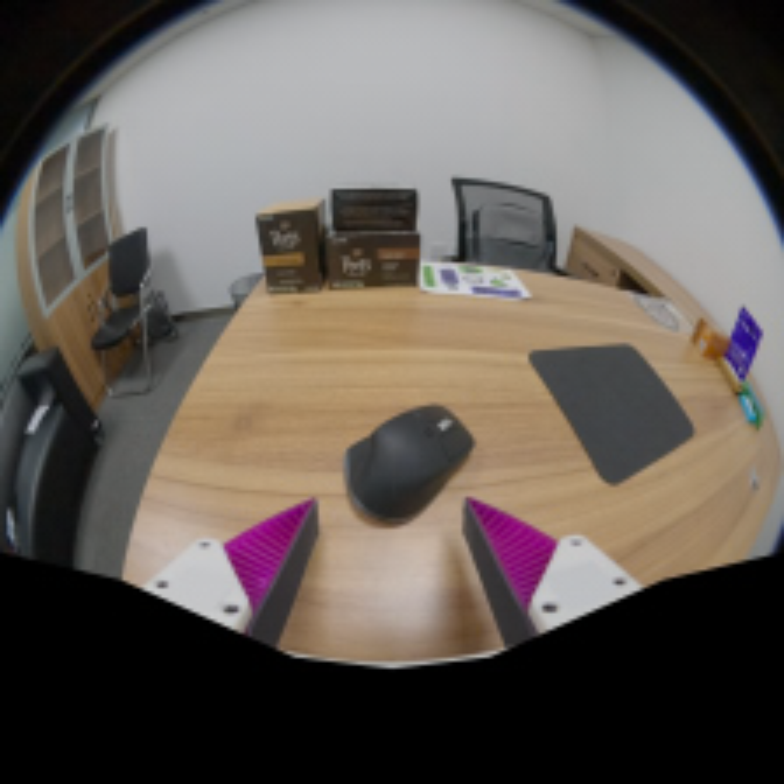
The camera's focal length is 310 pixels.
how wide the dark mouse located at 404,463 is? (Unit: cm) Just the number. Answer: 6.4
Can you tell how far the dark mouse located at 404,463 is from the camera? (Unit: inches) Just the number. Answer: 8.4
